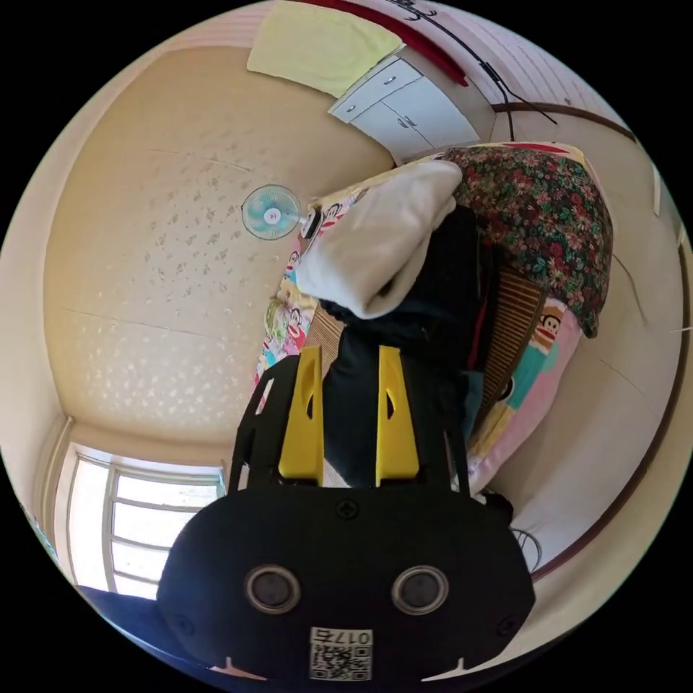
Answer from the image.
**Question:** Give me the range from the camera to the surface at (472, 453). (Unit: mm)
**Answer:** That's 402 millimetres.

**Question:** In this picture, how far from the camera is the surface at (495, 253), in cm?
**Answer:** 35.0 centimetres.

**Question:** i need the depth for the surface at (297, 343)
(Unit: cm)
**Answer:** 130.2 centimetres, roughly.

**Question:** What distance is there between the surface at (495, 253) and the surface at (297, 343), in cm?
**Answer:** I get 117.1 centimetres.

